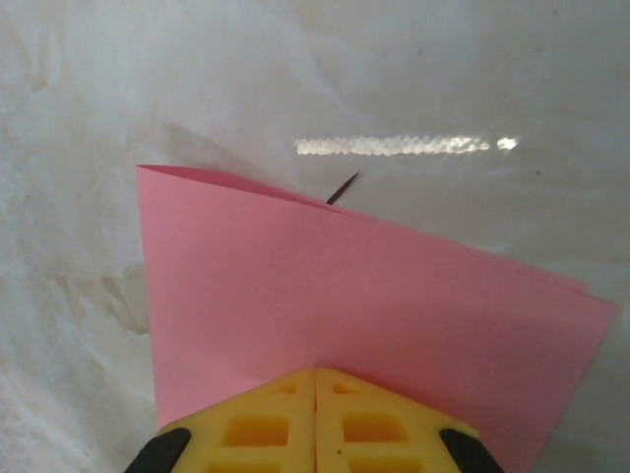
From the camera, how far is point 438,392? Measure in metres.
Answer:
0.075m.
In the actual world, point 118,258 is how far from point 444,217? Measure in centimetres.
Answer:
10.6cm.
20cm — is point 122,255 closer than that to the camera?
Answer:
Yes.
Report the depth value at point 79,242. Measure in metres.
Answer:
0.137m.
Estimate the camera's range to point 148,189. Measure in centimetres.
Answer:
9.8cm.
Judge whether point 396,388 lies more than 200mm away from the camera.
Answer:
No.
